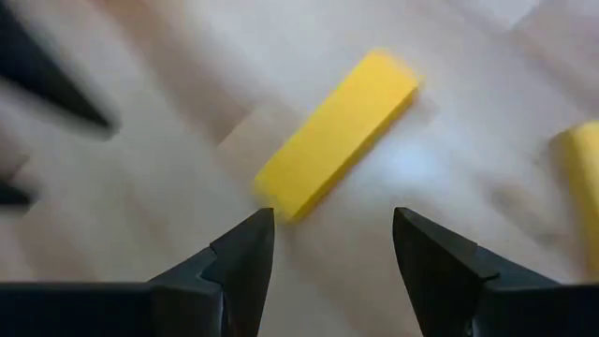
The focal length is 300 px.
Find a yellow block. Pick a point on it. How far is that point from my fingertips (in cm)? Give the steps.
Where the fingertips would meet: at (332, 221), depth: about 10.9 cm
Yellow block: at (348, 122), depth: about 12.3 cm
Forward = object depth - fingertip depth = 12.3 - 10.9 = 1.4 cm
Right of the fingertips: about 0.8 cm
Down from the fingertips: about -3.8 cm
Total distance = sqrt(forward^2 + right^2 + down^2) = sqrt(1.4^2 + 0.8^2 + (-3.8)^2) = 4.1 cm
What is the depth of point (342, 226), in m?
0.13
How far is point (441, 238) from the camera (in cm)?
7.9
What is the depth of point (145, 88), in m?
0.17
